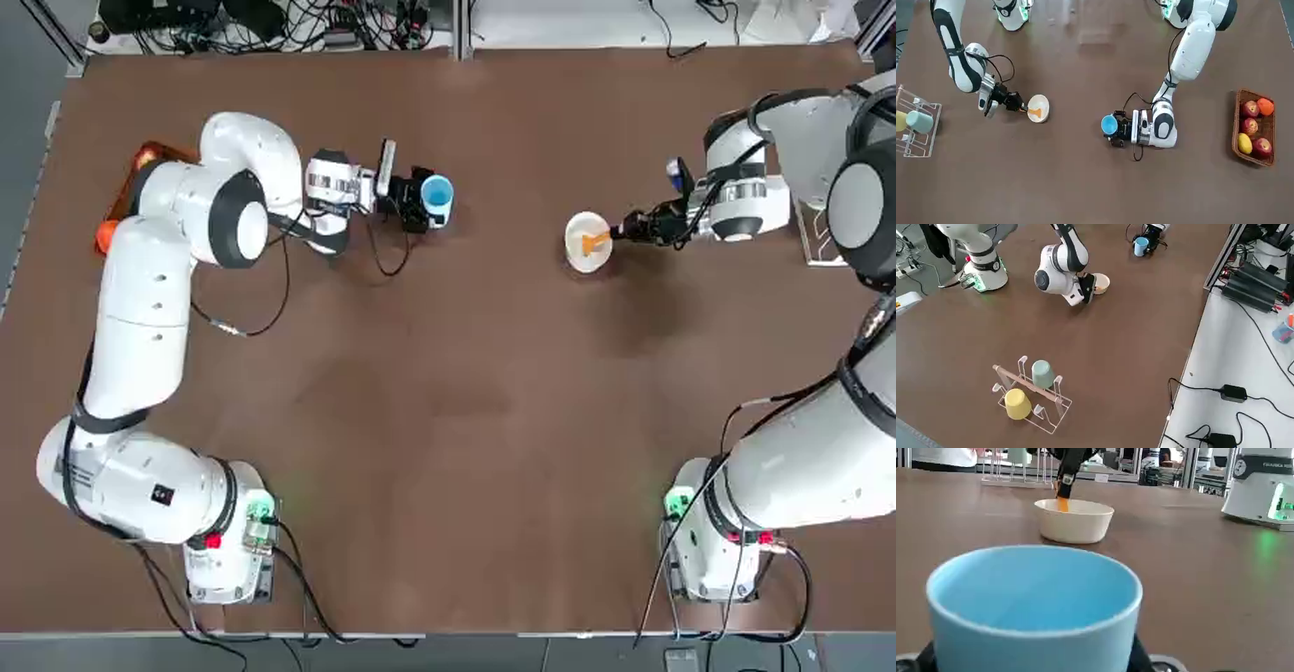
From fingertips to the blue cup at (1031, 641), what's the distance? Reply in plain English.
That's about 7.6cm.

